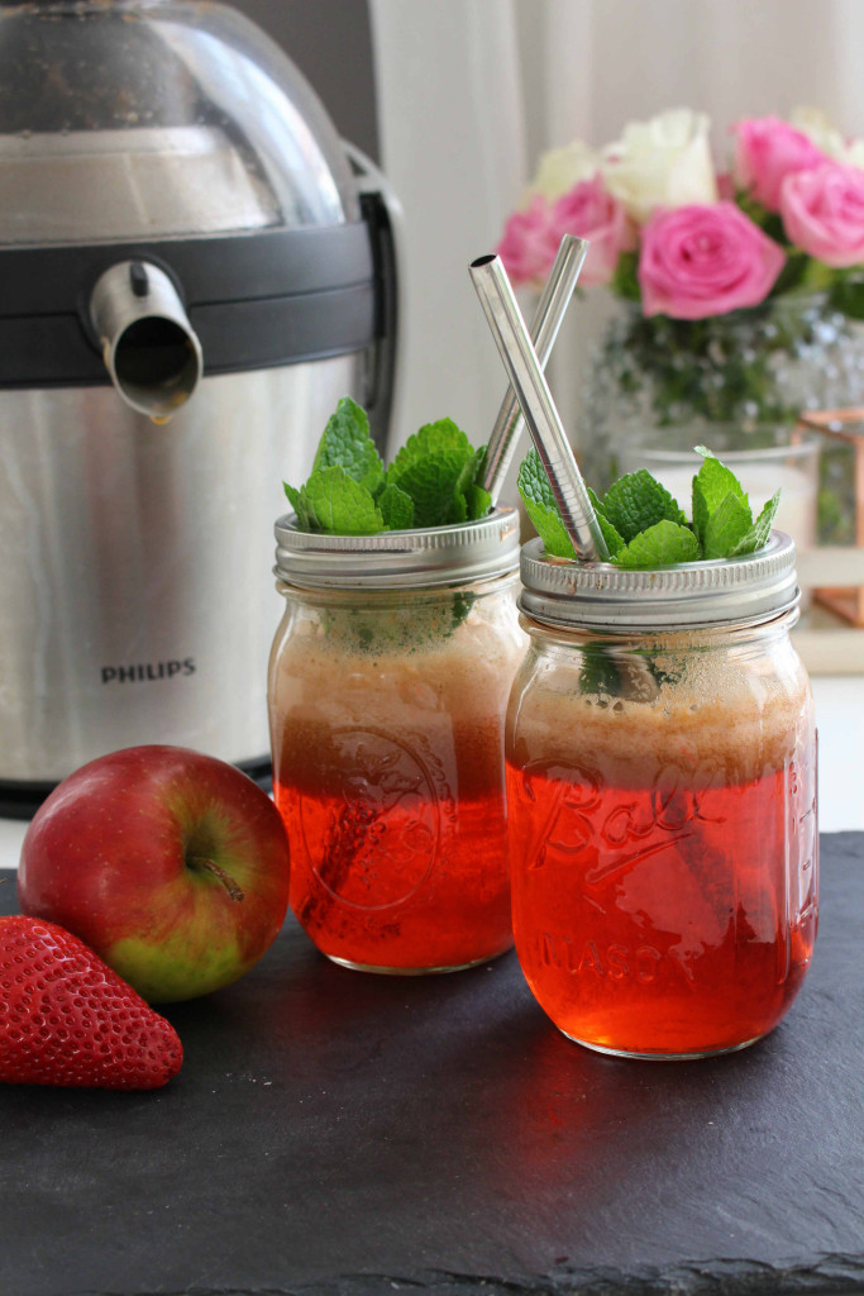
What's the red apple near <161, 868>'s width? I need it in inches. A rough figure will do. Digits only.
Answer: 3
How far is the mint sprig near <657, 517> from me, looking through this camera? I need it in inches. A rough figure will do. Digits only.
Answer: 23
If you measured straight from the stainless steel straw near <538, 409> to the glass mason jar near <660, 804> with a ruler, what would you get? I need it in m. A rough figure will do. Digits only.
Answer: 0.11
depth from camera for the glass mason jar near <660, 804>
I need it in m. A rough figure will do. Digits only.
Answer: 0.56
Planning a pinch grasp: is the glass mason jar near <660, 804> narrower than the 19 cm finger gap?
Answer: Yes.
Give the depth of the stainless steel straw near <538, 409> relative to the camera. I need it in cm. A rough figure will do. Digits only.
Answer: 55
